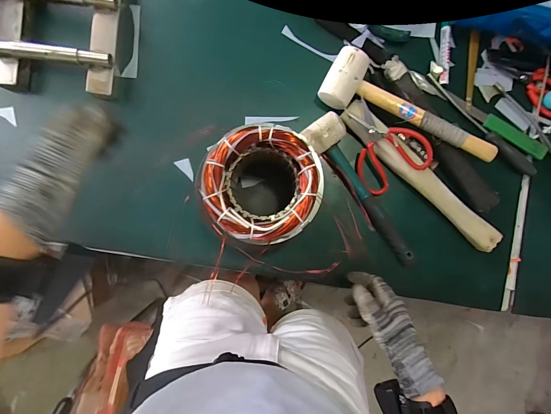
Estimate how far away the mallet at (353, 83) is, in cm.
50.7
